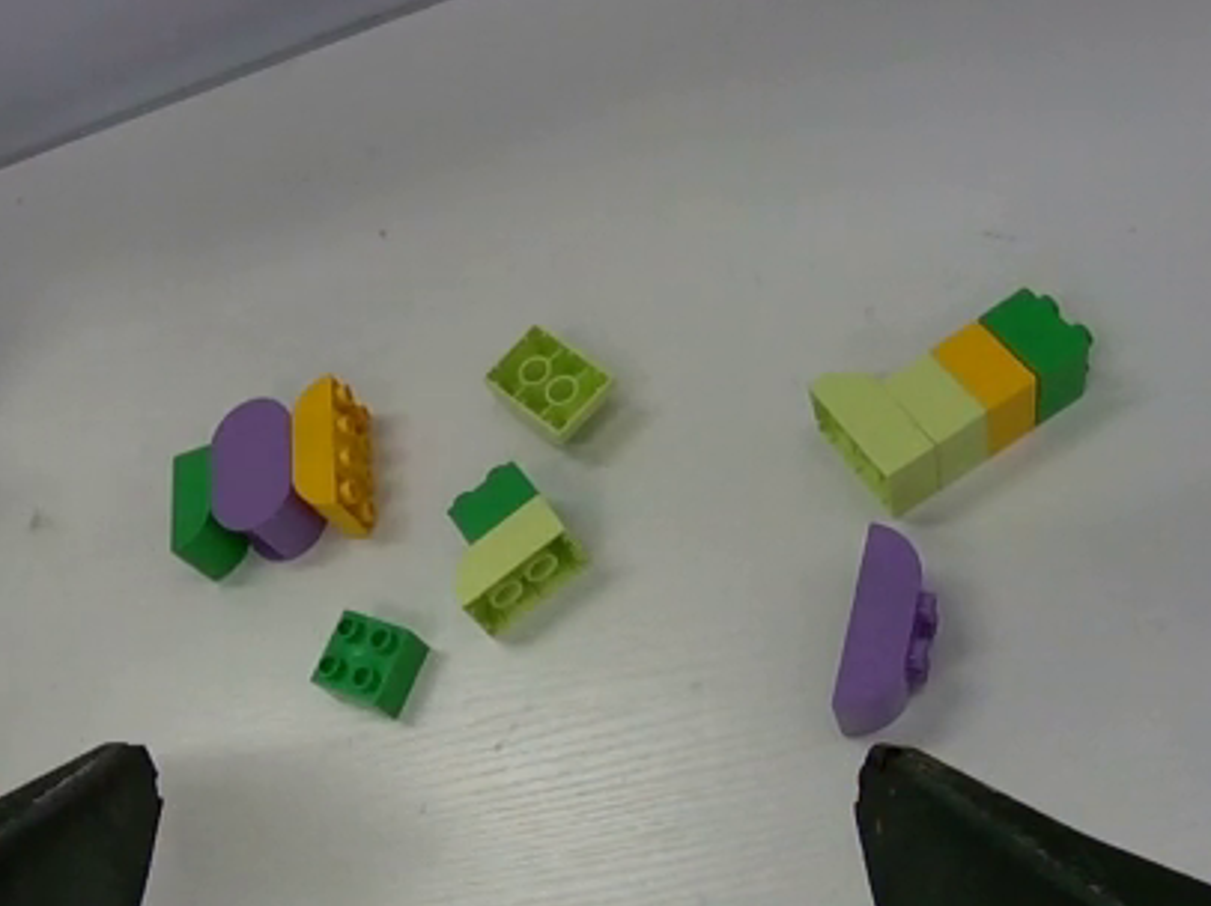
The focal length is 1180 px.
Prompt: Would the test x > width / 2 evaluate to true for the lime square brick at column 863, row 424? Format: JSON
Response: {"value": "yes"}

Prompt: Would a gripper starting at the right edge of the image have more or less risk of hitting the purple lego at column 890, row 618 than one at the left edge? Format: JSON
Response: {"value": "more"}

Prompt: Swinging the camera to the right, is the lime square brick at column 863, row 424 lost from view earlier or later than the middle of the current shot? Format: JSON
Response: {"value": "later"}

